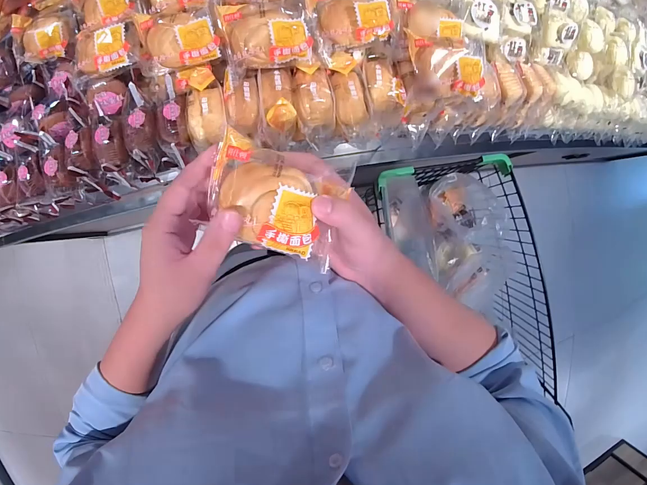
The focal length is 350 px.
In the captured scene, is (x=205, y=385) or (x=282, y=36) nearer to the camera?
(x=205, y=385)

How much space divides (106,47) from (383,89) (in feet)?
1.140

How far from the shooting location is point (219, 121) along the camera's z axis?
38.3 centimetres

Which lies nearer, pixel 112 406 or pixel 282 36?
pixel 112 406

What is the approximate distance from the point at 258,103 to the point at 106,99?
0.673 feet

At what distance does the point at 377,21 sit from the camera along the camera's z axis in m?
0.338

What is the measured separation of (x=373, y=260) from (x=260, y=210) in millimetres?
121

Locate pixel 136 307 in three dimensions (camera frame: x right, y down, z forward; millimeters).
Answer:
(-163, 57, 270)

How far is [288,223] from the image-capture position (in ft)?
0.889

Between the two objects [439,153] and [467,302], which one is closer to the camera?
[439,153]

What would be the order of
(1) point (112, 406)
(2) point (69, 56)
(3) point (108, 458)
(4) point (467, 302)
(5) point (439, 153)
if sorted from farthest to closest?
(4) point (467, 302), (5) point (439, 153), (2) point (69, 56), (1) point (112, 406), (3) point (108, 458)

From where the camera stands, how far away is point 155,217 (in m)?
0.251

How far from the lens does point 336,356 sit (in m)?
0.272

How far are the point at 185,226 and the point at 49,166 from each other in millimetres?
277

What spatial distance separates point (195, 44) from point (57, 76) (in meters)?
0.228

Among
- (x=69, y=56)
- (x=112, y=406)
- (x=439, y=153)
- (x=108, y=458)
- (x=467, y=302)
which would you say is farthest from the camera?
(x=467, y=302)

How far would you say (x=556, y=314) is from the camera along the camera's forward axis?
183.5cm

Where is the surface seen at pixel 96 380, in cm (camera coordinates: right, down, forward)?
(-22.9, 14.2, 27.8)

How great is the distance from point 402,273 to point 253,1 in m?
0.365

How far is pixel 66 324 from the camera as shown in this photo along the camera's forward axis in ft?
4.603

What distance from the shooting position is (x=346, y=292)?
34.3 cm

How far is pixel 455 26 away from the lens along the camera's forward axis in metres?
0.353

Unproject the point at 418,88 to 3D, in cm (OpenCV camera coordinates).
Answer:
(11.9, -18.6, 38.1)
